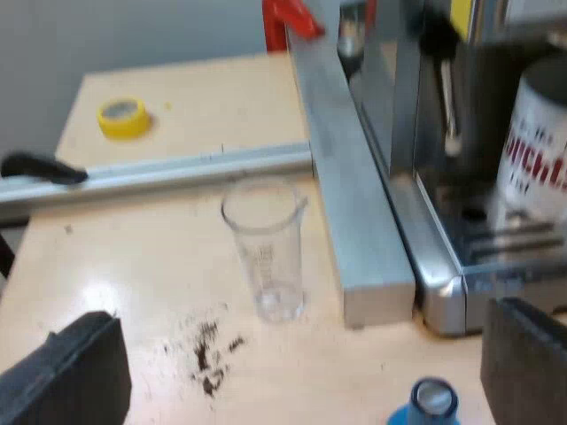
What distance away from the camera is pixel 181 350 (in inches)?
16.01

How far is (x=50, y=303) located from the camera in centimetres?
45.2

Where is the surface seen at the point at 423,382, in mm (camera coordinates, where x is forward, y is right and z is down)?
(289, 71, 84)

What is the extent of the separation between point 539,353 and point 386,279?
0.288m

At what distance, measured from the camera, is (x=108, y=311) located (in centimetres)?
44.0

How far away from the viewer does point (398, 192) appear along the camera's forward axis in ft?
1.436

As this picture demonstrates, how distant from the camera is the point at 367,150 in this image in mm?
488

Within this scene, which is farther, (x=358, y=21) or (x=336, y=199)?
(x=358, y=21)

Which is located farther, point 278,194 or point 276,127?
point 276,127

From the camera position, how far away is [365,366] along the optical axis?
15.09 inches

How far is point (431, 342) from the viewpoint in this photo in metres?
0.393

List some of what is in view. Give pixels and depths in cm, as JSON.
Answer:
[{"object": "machine", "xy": [399, 105], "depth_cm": 40.7}, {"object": "tray", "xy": [497, 244], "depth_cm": 38.3}, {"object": "mug", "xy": [537, 145], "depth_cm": 36.2}]

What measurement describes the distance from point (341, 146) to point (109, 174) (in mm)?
234

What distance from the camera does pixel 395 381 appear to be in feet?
1.225

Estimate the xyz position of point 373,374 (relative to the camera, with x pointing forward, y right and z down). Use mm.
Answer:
(378, 58, 105)

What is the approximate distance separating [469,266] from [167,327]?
231 millimetres

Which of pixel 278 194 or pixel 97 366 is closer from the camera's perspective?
pixel 97 366

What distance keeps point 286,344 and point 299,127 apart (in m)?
0.280
